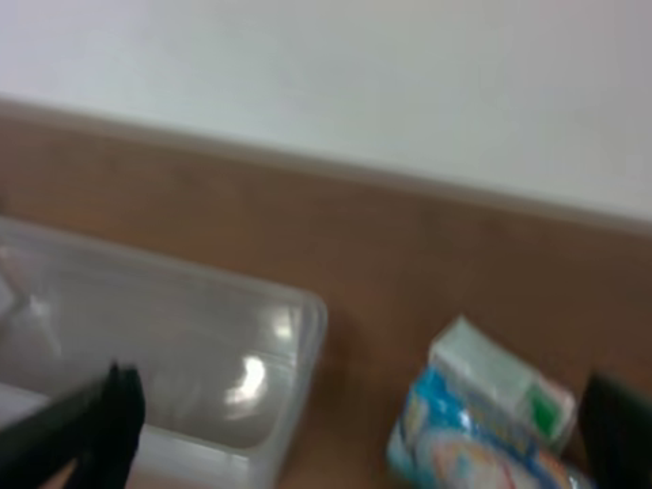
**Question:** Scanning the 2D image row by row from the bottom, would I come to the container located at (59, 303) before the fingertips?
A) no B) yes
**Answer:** A)

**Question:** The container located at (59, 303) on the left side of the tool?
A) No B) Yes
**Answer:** B)

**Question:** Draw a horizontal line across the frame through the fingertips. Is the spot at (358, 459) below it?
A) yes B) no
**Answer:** A)

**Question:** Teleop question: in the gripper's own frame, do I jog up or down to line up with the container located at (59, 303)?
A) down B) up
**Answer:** A)

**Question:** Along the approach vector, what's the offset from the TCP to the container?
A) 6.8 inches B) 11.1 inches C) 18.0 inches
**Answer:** B)

